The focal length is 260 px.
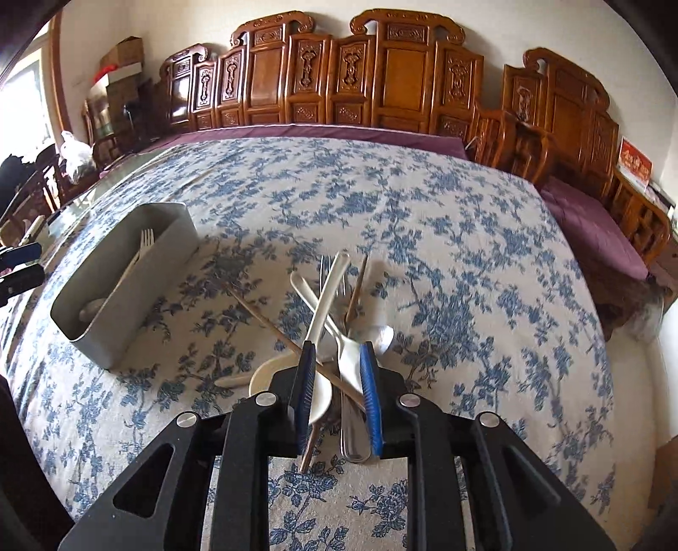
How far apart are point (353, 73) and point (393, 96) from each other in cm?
21.8

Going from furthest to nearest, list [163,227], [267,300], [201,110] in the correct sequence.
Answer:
[201,110] → [163,227] → [267,300]

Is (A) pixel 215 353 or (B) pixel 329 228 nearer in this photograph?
(A) pixel 215 353

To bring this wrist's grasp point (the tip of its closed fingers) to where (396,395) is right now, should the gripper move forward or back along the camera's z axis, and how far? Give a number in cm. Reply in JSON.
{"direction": "back", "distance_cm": 4.8}

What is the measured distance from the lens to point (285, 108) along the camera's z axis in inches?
42.64

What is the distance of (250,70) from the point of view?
3.254 feet

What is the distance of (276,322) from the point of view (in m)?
0.221

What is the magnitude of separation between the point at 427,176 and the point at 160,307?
44.7 cm

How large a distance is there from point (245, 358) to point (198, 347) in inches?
1.91

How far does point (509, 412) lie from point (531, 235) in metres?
0.284

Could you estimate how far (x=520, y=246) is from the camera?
293 mm

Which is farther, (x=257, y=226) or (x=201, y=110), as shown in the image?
(x=201, y=110)

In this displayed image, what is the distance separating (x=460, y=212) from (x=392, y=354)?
25.1 cm

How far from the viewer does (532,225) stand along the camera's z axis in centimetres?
33.0

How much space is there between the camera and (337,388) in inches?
6.93

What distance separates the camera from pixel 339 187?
37.7 cm

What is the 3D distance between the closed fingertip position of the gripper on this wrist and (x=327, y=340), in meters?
0.080

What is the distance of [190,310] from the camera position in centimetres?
22.8

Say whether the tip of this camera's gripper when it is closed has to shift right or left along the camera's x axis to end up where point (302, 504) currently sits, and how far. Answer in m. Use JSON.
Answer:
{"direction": "left", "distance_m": 0.024}

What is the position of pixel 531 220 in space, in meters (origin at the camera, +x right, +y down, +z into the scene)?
(0.326, -0.110, 0.340)

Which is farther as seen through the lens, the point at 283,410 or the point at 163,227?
the point at 163,227

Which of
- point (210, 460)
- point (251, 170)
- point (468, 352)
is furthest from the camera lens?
point (251, 170)

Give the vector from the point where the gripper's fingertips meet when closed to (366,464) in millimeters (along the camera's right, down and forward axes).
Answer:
(18, 82, 14)

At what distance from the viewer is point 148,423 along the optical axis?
0.493ft

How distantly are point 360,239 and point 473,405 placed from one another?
0.684 feet

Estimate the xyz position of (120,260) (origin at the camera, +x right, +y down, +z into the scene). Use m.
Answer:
(-0.298, -0.035, 0.267)

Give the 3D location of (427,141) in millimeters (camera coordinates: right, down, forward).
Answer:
(357, -572, 878)
